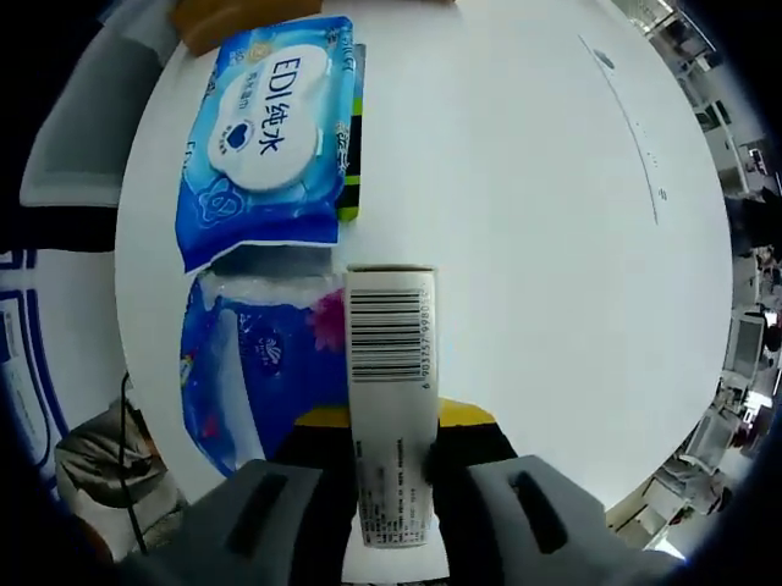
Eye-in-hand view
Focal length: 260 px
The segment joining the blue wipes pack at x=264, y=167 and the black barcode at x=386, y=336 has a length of 10.7 cm.
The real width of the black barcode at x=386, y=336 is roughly 2.1 cm.
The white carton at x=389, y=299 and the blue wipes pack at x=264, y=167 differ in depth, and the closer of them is the white carton.
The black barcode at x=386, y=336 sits 7.3 cm from the camera.
